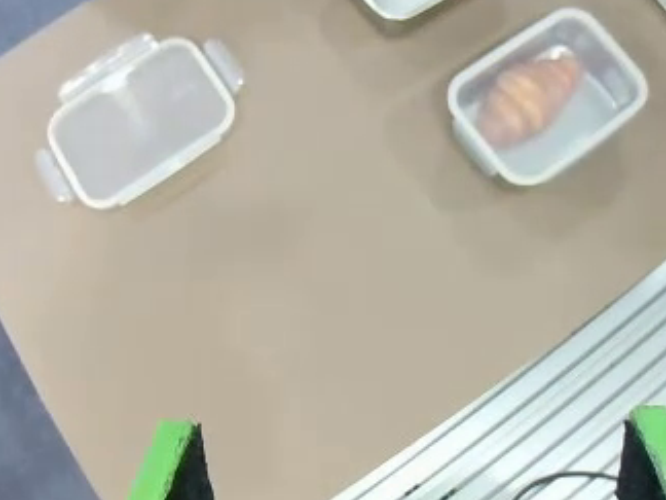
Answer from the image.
What distance separates the lidded container seen at (543, 97) from the camera? Use a full sentence.

From the viewpoint of this photo, the lidded container seen at (543, 97) is 0.719 metres away.

How far do you reckon pixel (352, 301) is from the lidded container seen at (543, 97)? Use a full sentence.

The lidded container seen at (543, 97) lies at a distance from pixel (352, 301) of about 0.280 metres.

Estimate the distance from the camera to pixel (352, 301). Tell me briefly.

The range from the camera to pixel (352, 301) is 0.718 metres.

What's the 3D distance pixel (274, 482) to pixel (284, 435)? Tell me briefly.

Pixel (274, 482) and pixel (284, 435) sit about 0.047 metres from each other.

distance from camera to pixel (354, 264)? Tell me briefly.

The z-distance from the camera to pixel (354, 264) is 0.726 metres.

